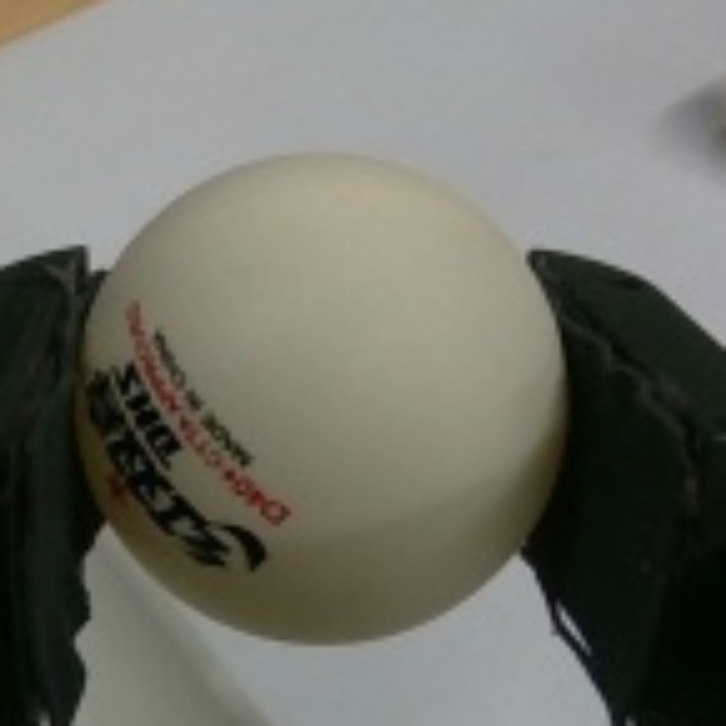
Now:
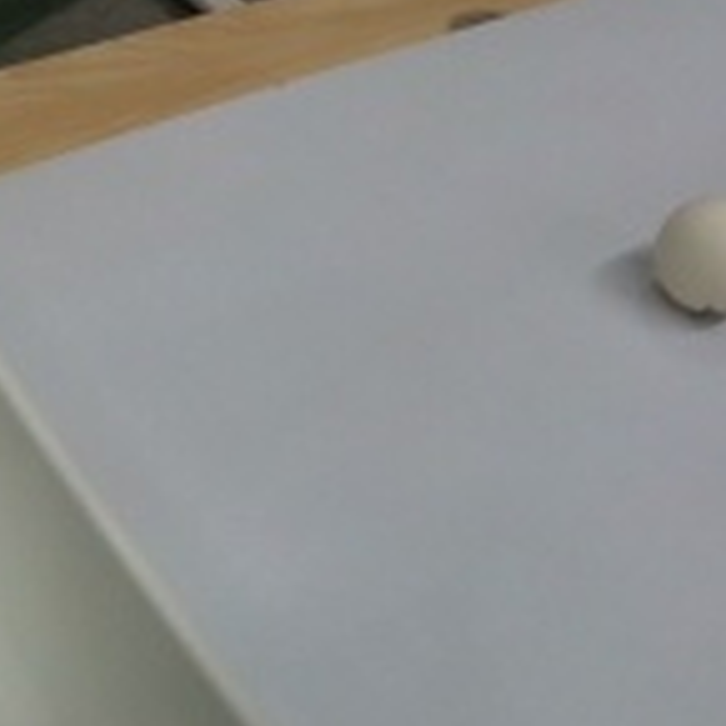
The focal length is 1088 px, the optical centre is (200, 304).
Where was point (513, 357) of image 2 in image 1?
[571, 233]
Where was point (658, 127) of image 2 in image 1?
out of view
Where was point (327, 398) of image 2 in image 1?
hidden
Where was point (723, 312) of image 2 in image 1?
out of view
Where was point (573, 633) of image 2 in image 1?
hidden
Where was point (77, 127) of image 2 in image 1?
out of view
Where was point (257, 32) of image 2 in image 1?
out of view
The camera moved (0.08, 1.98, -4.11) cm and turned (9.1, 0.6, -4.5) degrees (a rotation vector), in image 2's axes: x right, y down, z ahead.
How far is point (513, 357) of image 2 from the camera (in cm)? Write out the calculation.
In image 1: (571, 233)
Lens distortion: small
Without the rotation = (571, 233) rotated by (-9.1, -0.6, 4.5) degrees = (558, 435)
Parallax in y = 435 - 357 = 78 px
Pixels from centre = 435 - 304 = 131 px
Depth = (focal length * move down - pixels from centre * move ahead) / parallax = (1088 * 1.98 - 131 * (-4.11)) / 78 = (2154.24 - (-538.41)) / 78 = 2692.65 / 78 = 34.5 cm
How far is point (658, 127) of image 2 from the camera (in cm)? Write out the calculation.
In image 1: out of view, so can't triangulate
Depth by eye ≈ 45.7 cm
